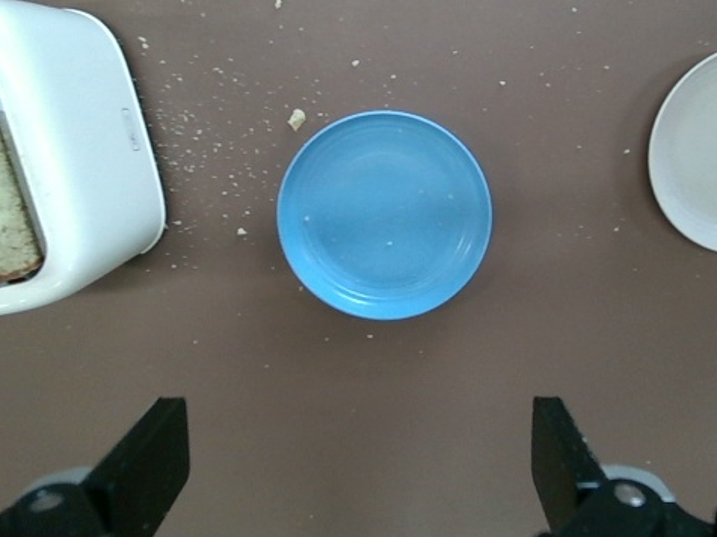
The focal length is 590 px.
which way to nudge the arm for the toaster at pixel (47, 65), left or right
left
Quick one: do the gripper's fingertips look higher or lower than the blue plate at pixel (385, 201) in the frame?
lower
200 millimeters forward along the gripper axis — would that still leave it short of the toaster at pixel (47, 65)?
yep
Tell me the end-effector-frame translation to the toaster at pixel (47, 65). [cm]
23.7 centimeters left, 12.7 centimeters up and 25.5 centimeters forward
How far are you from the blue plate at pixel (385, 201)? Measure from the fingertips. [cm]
39.4 centimeters
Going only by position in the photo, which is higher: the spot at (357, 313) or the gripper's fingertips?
the spot at (357, 313)
